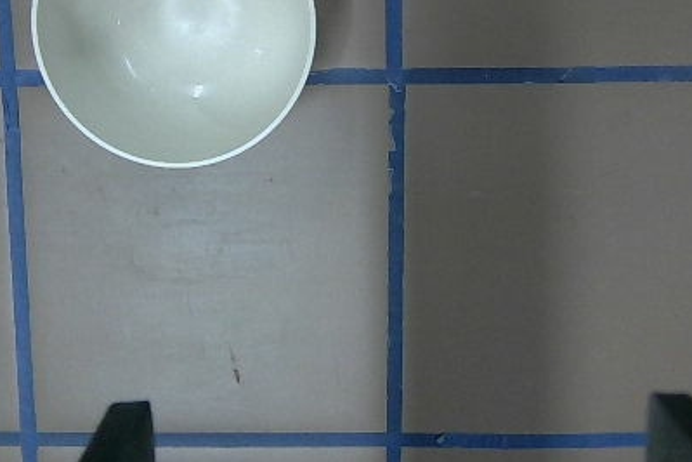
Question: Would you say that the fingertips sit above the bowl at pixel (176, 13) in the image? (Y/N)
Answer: N.

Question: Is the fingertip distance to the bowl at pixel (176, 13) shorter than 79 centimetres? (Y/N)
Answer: Y.

